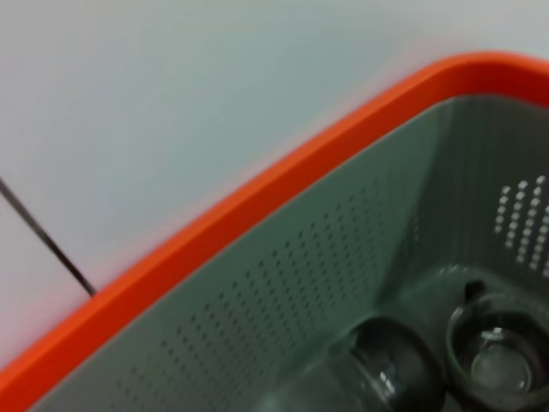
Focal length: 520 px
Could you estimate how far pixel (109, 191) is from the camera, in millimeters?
Looks like 237 millimeters.
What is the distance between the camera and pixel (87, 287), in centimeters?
25.6 centimeters.
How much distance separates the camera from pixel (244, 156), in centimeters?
Looks like 27.1 centimeters.
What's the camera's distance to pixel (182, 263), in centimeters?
It's about 26.3 centimeters away.
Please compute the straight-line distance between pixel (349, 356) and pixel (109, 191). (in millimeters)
Approximately 199 millimeters.
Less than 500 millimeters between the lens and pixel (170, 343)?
Yes.
